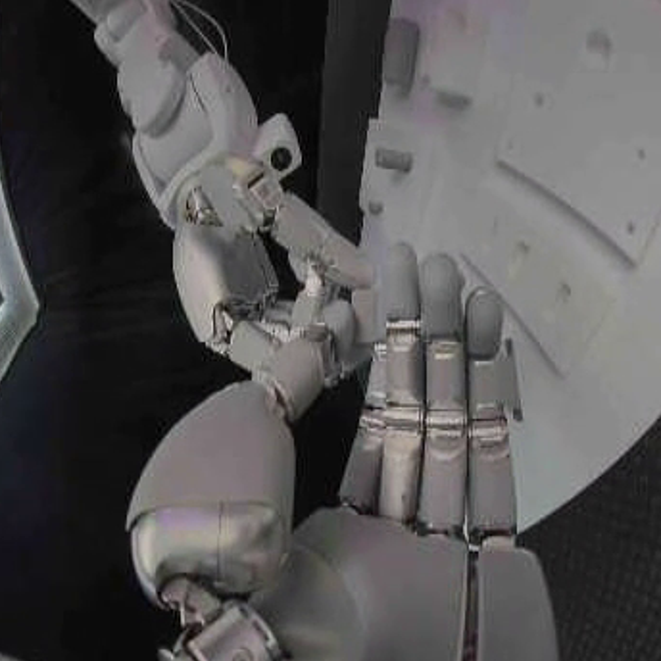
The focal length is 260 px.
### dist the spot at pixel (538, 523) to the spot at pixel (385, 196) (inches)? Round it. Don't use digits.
twelve inches

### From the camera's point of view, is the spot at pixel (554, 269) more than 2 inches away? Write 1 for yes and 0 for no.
1

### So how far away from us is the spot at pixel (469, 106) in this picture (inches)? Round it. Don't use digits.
seven inches

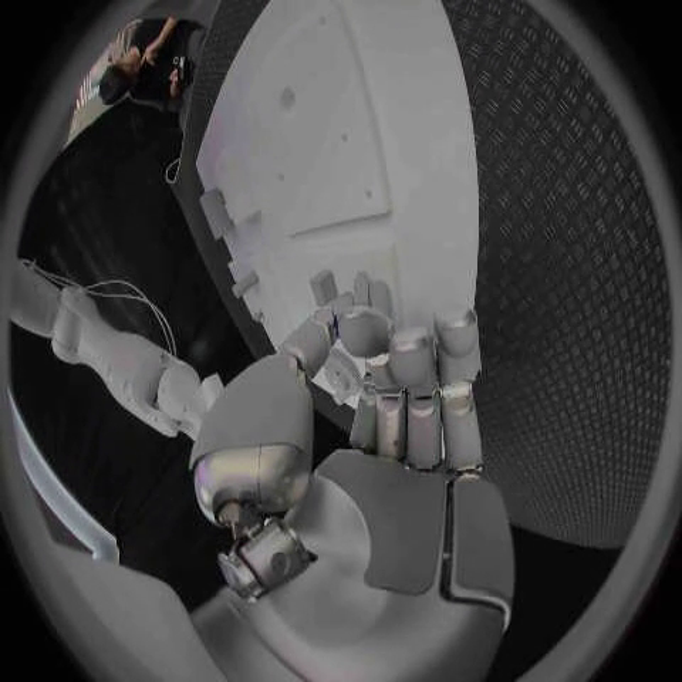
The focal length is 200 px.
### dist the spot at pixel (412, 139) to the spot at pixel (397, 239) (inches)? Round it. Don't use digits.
two inches

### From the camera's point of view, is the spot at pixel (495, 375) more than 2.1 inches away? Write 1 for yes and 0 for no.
1

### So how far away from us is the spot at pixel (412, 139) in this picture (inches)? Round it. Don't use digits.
three inches

